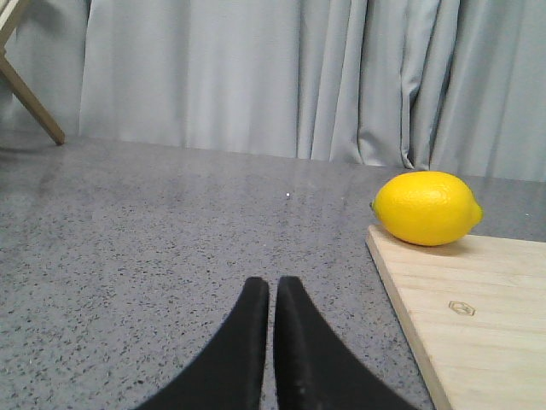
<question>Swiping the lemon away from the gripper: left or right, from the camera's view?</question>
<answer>right</answer>
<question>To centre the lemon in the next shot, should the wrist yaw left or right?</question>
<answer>right</answer>
